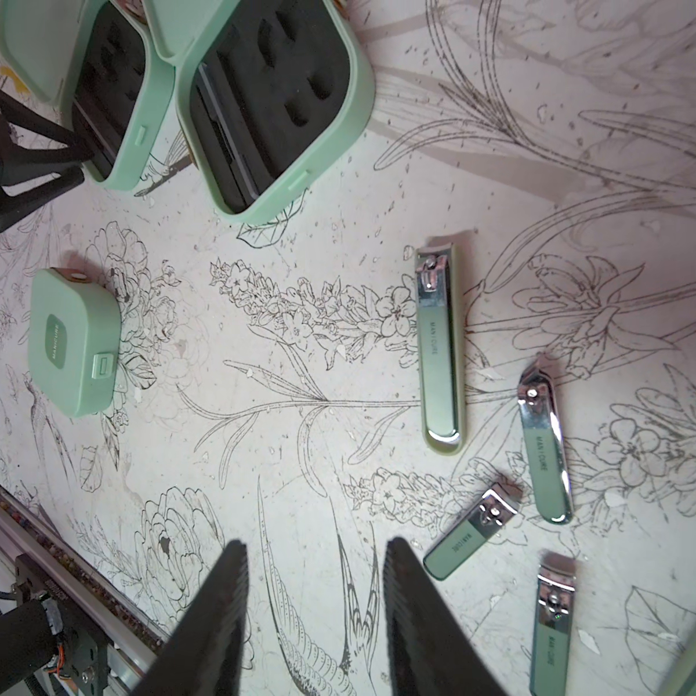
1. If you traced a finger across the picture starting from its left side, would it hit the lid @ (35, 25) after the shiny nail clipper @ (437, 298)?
no
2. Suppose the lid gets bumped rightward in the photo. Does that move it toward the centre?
yes
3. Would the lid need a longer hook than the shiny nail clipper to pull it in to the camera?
yes
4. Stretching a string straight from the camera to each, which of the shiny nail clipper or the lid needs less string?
the shiny nail clipper
